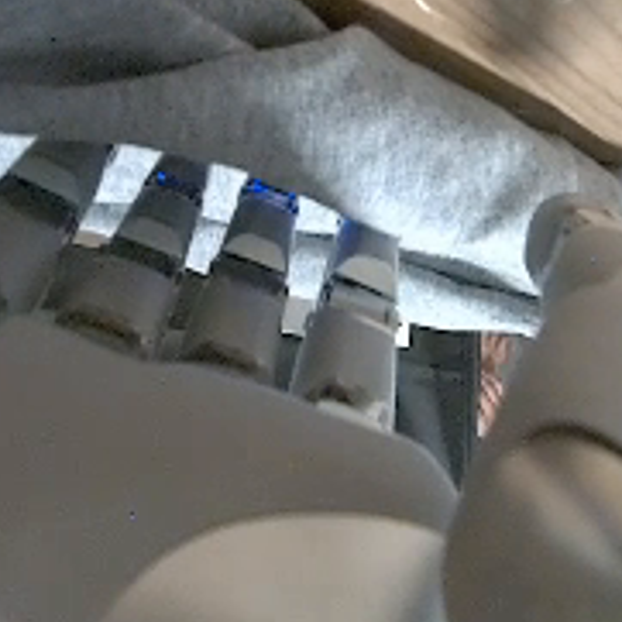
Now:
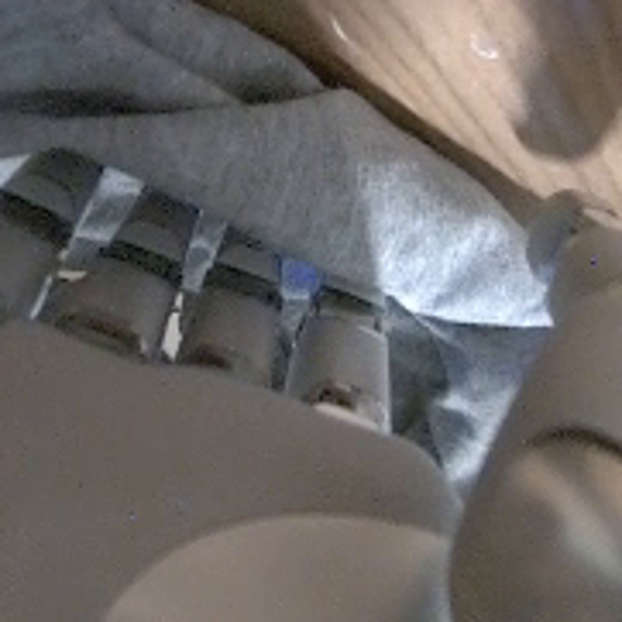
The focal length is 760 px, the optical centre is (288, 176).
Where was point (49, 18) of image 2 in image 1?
moved
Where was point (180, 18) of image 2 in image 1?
moved
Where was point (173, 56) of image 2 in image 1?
moved
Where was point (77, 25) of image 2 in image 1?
moved
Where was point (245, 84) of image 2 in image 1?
moved
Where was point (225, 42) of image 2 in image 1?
moved
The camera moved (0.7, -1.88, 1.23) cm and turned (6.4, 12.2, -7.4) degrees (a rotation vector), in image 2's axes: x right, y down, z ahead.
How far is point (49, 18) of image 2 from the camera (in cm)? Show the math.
Match in image 1: it moved, so can't triangulate
Depth: about 10.3 cm
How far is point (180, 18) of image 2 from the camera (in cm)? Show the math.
Match in image 1: it moved, so can't triangulate
Depth: about 10.8 cm
